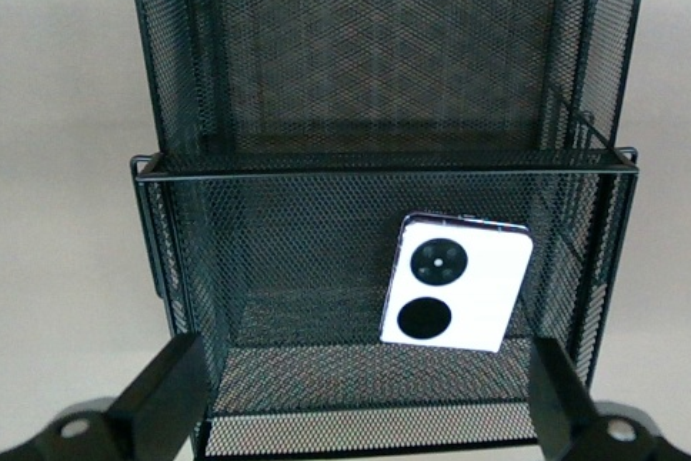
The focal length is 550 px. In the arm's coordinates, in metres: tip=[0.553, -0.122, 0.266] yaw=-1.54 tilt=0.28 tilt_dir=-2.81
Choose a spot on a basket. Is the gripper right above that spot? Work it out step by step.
Basket: pixel (327, 12)
Going straight down, the gripper lands at: (359, 97)
Gap right in the image: about -0.020 m
Gap up in the image: about 0.063 m
Image right, in the arm's axes = (cos(yaw), sin(yaw)) = (cos(-1.54), sin(-1.54)) = (0.031, -1.000)
Image up, in the arm's axes = (-sin(yaw), cos(yaw)) = (1.000, 0.031)
Move = gap right * image right + gap up * image up = -0.020 * (0.031, -1.000) + 0.063 * (1.000, 0.031) = (0.062, 0.022) m
Target = tip + move = (0.553, -0.122) + (0.062, 0.022) = (0.615, -0.100) m
Length of the move = sqrt(0.062^2 + 0.022^2) = 0.066 m
Lined up (within 0.02 m)? 0.066 >= 0.02, so no
